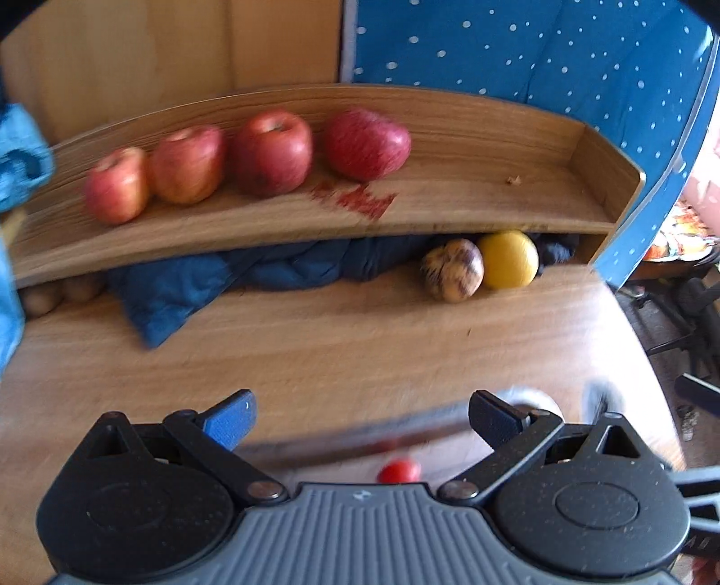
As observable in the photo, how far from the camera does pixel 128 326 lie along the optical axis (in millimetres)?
240

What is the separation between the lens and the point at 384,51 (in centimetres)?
21.7

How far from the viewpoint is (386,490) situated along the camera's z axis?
0.06m

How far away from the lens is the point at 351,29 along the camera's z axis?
0.20 metres

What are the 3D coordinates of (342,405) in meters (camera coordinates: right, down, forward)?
(-0.014, 0.065, 0.224)

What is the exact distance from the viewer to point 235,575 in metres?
0.04

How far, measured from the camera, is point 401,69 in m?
0.23

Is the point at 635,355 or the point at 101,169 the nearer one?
the point at 101,169

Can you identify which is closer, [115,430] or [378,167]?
[115,430]

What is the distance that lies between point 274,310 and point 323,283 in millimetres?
47

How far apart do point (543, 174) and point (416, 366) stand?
25.6 cm

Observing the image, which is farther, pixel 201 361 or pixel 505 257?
pixel 505 257

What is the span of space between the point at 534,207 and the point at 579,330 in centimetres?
12.6

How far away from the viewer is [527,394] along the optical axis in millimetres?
221

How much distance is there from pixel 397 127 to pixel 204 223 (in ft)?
0.54

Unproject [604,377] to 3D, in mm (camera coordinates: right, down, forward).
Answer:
(225, 61, 246)

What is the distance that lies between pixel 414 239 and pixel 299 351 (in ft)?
0.42

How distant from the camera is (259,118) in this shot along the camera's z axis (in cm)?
21.1

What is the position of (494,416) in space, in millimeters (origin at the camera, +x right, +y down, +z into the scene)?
(47, 38, 109)

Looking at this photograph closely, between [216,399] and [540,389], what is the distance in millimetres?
250

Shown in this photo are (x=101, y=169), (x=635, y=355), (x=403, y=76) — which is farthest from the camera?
(x=635, y=355)

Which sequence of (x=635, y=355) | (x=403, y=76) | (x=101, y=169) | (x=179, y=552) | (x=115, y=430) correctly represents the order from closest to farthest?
(x=179, y=552)
(x=115, y=430)
(x=101, y=169)
(x=403, y=76)
(x=635, y=355)

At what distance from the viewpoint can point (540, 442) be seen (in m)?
0.07
